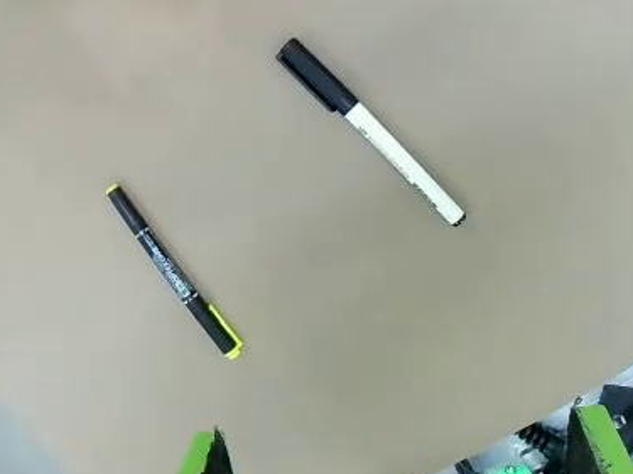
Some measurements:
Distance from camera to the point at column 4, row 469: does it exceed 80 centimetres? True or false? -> True.
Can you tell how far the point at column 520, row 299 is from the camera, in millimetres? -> 348 millimetres.
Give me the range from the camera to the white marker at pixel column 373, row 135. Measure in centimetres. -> 33 centimetres.
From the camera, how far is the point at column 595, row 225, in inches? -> 13 inches.
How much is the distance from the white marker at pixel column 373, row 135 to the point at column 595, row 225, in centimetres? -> 14 centimetres.
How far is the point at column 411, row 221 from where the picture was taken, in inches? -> 14 inches.
